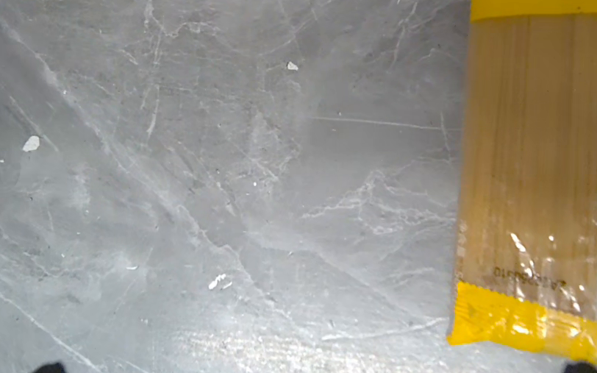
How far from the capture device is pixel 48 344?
314 millimetres

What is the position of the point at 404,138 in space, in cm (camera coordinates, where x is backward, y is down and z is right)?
(-23.7, -2.3, 5.2)

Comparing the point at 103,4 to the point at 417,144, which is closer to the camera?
the point at 417,144

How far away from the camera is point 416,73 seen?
0.233 m

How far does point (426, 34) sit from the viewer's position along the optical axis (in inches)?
9.07

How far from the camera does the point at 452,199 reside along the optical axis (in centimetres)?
23.2

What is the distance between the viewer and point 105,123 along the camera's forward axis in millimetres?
294

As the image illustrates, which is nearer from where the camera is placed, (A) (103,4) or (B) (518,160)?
(B) (518,160)

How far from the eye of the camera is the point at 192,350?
0.924ft

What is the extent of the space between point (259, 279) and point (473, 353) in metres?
0.106

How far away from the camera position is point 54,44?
305mm

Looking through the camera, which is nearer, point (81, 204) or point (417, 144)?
point (417, 144)

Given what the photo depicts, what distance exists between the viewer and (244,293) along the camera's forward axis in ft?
0.885

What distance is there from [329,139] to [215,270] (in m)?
0.091

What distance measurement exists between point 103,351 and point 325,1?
223 mm

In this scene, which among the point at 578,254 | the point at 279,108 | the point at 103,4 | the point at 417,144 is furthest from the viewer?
the point at 103,4

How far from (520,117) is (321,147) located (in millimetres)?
95

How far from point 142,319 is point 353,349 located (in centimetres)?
12.0

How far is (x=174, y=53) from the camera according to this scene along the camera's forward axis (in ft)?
0.908

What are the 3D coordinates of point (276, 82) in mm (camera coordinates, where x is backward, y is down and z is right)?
(-257, -53, -11)

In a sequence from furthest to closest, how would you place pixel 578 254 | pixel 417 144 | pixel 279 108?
pixel 279 108 → pixel 417 144 → pixel 578 254

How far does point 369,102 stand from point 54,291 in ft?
0.711

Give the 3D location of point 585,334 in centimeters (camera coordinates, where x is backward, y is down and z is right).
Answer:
(-19.1, 5.0, 10.7)
